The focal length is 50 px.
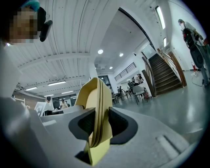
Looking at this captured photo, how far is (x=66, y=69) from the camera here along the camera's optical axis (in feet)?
6.872

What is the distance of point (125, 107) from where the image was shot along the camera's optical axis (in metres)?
2.186

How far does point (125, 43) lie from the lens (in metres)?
4.191

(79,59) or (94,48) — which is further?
(79,59)

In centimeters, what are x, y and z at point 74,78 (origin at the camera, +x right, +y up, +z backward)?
(-201.5, 32.5, -303.7)

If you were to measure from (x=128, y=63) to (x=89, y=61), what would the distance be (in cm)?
585.9

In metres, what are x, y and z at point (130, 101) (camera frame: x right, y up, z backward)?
(1.679, -1.135, -2.764)

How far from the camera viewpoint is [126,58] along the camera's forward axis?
6205mm

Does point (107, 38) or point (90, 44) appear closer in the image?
point (90, 44)

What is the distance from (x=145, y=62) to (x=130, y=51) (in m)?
3.668

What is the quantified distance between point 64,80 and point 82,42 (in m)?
2.683

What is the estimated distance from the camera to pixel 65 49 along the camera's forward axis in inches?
48.74

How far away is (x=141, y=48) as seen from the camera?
432.3 centimetres

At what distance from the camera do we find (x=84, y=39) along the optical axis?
1.213 m

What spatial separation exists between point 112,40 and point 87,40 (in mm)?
3700

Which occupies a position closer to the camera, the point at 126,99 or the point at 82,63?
the point at 82,63

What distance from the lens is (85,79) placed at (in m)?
3.524
